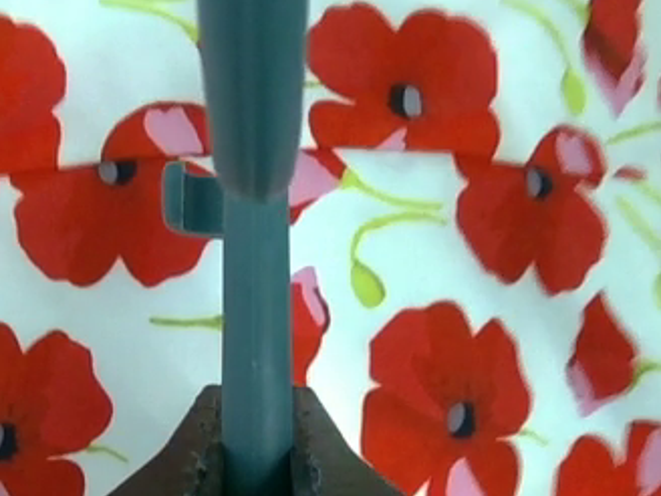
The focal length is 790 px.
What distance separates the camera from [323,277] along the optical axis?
227 millimetres

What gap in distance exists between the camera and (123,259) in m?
0.22

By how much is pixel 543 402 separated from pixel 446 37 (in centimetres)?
11.6

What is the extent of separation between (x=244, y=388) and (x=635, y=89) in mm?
211

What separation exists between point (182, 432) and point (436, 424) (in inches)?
5.01

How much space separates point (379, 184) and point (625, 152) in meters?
0.09

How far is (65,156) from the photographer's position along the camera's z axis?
0.726ft

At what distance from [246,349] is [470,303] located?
14.6 centimetres

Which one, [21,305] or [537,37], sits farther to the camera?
[537,37]

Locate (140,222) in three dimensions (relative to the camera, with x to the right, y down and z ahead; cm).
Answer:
(-5.5, -0.7, 22.0)

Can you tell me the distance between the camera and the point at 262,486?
0.327 ft

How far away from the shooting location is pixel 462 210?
24.6 cm

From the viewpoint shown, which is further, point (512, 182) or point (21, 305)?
point (512, 182)

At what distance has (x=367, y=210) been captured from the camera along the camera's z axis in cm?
23.7

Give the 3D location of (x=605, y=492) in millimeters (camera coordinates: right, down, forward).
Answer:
(83, 74, 237)

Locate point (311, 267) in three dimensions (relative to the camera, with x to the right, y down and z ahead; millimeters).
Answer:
(-6, 6, 226)

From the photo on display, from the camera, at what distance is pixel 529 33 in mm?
258

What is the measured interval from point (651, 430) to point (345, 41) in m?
0.15

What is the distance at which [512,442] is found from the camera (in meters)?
0.23

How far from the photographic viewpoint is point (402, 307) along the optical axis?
233 mm
